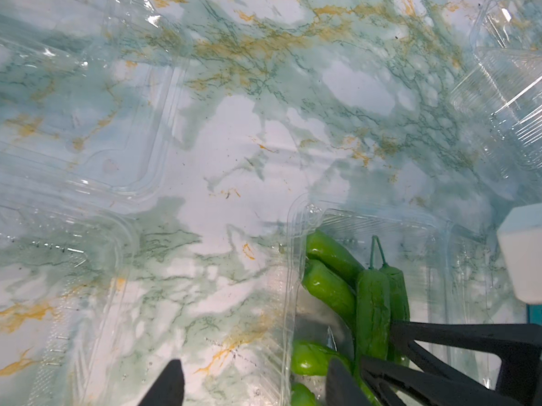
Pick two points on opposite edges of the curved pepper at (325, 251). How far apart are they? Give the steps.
Physical size ≈ 4.6 cm
Endpoints: (306, 238), (358, 273)
Apparent size = √((358 - 306)² + (273 - 238)²) = 63 px
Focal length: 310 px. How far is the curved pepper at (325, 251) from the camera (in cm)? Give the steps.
Depth = focal length · physical size / apparent size = 310 · 4.6 / 63 = 22.6 cm
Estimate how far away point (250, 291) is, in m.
0.213
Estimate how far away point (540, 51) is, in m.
0.464
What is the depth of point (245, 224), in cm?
21.7
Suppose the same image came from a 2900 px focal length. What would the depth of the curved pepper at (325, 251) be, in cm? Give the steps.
Depth = focal length · physical size / apparent size = 2900 · 4.6 / 63 = 211.7 cm
